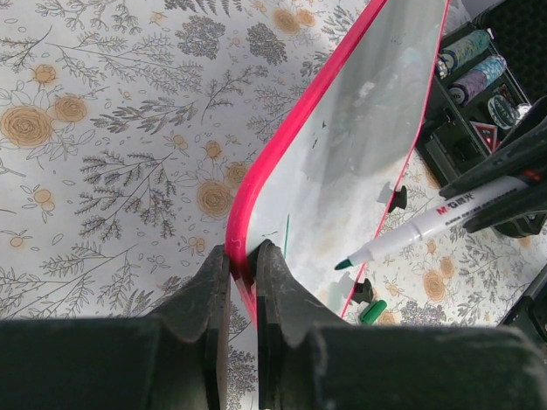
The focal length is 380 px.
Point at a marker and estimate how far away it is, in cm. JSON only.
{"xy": [459, 210], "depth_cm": 14.6}
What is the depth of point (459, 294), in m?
0.52
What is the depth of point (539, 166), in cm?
14.0
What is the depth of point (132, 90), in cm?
38.1
